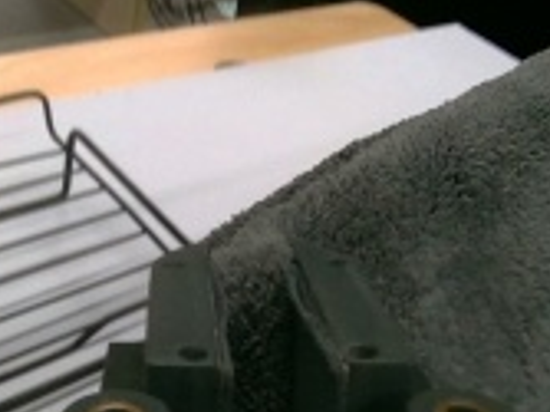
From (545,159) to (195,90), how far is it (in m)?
0.374

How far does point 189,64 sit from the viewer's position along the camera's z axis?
568 millimetres

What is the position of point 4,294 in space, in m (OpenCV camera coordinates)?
(-0.125, 0.041, 0.315)

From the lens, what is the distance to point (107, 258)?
0.353m

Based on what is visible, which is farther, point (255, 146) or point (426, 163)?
point (255, 146)

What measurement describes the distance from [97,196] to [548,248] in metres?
0.276

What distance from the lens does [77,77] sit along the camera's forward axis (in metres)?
0.512

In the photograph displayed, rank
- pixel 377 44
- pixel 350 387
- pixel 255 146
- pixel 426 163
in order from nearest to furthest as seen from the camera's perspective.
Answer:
1. pixel 350 387
2. pixel 426 163
3. pixel 255 146
4. pixel 377 44

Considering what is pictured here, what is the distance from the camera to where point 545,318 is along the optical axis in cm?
16.4

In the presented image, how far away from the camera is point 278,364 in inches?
3.78

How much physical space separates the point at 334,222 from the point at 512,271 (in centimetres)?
6.2

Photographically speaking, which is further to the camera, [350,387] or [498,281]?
[498,281]

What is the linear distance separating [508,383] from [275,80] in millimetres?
425

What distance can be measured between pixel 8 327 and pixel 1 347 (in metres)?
0.012

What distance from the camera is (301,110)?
1.738 feet

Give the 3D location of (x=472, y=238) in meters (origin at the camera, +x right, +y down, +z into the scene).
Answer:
(0.039, 0.007, 0.151)

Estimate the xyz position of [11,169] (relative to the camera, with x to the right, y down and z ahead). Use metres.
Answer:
(-0.148, -0.021, 0.388)

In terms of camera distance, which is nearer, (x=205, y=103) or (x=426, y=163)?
(x=426, y=163)

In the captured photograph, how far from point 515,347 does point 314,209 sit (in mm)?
71

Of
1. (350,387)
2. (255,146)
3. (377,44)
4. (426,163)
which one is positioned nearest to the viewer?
(350,387)

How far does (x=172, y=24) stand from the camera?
193.1 centimetres

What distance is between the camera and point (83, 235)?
1.187 feet

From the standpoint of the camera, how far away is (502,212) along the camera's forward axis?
0.159 m
